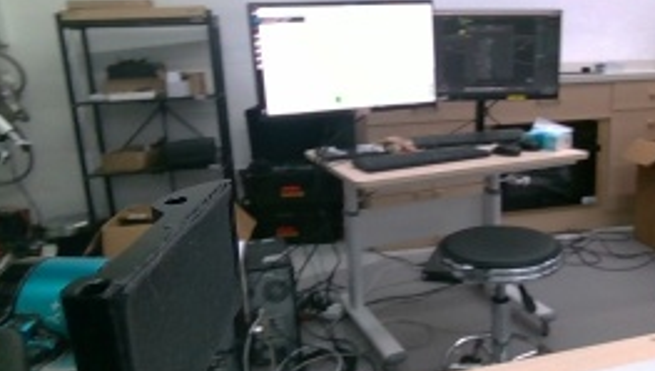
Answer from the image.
What's the distance to the spot at pixel <240, 178> from the camera position?
=> 2.99 m
Between the spot at pixel <300, 33> and the spot at pixel <255, 205>, which is at greater depth?
=> the spot at pixel <255, 205>
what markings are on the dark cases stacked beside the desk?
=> they have small orange-red markings on the front.
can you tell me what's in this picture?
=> it's a cluttered workspace with a desk holding two monitors and keyboards, a round stool, a metal shelf of boxes, and lots of cables on the floor.
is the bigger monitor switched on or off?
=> switched on
Tell me the distance between the camera and the spot at pixel <267, 138>.
=> 3.06 m
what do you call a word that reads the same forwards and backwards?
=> a palindrome
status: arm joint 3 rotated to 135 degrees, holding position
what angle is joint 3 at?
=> 135 degrees
Work out how far the black stool near <499, 257> is from the camera's viewpoint.
=> 1.25 m
